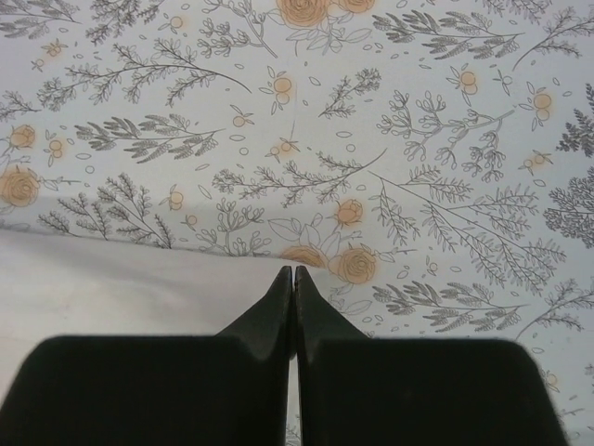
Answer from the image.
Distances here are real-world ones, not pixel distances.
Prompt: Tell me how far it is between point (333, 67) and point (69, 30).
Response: roughly 20.2 cm

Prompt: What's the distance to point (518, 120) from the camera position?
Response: roughly 26.9 cm

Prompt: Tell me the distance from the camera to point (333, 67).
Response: roughly 27.1 cm

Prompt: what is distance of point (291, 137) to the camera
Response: roughly 27.0 cm

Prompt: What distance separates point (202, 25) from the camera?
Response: roughly 27.2 cm

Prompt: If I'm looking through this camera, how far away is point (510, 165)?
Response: roughly 26.8 cm

